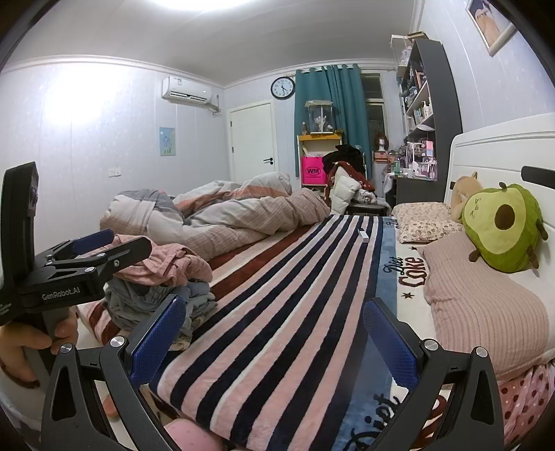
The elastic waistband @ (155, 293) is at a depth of 380mm.
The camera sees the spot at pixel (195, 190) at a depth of 1031mm.
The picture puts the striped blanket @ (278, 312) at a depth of 525mm.
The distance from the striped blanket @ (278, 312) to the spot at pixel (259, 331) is 82mm.
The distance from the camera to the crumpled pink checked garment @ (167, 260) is 385mm.
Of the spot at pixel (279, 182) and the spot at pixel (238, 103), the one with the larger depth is the spot at pixel (238, 103).
